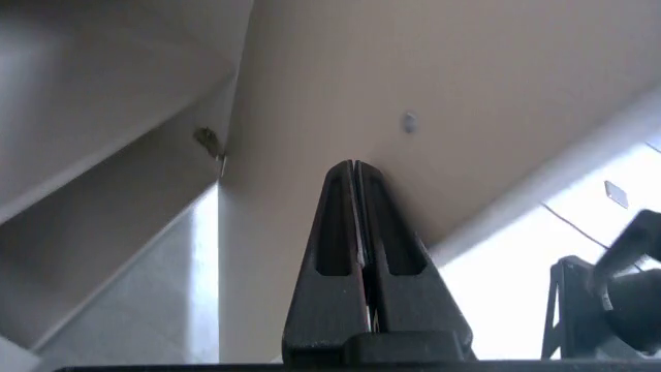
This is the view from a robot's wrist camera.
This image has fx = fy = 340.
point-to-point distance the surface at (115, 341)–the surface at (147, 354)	6.0 cm
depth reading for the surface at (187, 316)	66.2 cm
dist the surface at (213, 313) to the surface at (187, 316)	4.9 cm
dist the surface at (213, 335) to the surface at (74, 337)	23.0 cm
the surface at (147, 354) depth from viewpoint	60.1 cm
